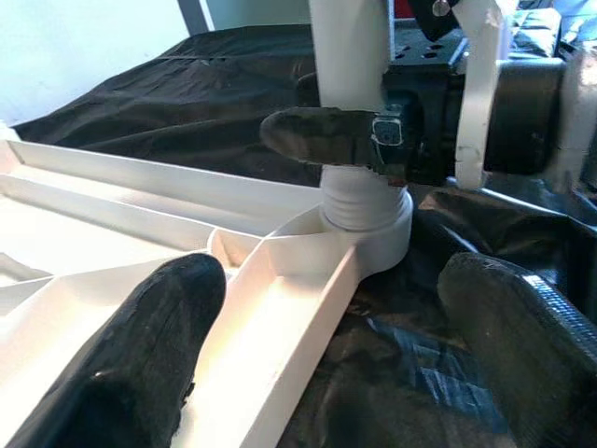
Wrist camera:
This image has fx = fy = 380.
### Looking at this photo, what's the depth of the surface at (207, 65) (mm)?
about 586 mm

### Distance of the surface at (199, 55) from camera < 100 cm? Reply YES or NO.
YES

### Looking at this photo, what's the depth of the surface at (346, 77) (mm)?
about 155 mm

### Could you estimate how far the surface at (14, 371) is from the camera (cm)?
about 20.2 cm

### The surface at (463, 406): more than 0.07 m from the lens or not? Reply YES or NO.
YES

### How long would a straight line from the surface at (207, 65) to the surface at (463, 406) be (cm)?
about 57.8 cm

